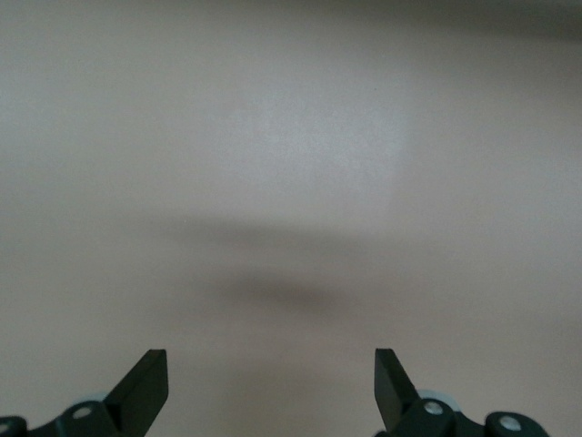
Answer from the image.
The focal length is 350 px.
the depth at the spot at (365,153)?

Depth: 0.472 m.

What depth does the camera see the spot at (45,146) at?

It's roughly 0.470 m from the lens.

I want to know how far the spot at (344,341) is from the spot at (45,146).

About 0.492 m, straight-line.

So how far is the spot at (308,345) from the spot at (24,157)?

It's about 0.468 m.

